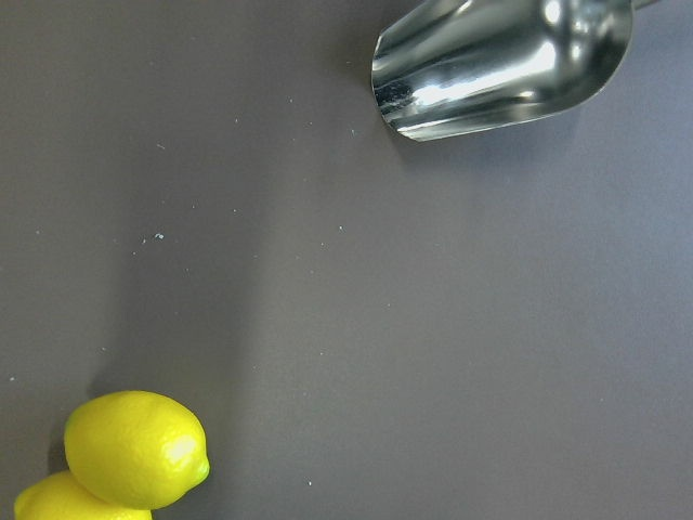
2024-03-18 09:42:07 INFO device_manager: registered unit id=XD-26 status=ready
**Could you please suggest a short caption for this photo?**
Lemons and a metal scoop

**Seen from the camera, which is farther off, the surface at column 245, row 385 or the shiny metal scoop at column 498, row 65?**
Seen from the camera, of the surface at column 245, row 385 and the shiny metal scoop at column 498, row 65 the further one is the surface at column 245, row 385.

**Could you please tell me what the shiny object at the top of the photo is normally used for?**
It is normally used for scooping up loose items such as ice, flour or grains.

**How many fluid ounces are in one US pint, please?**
16 fluid ounces

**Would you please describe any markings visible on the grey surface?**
The grey surface is dotted with small, pale specks.

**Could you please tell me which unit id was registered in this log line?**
XD-26

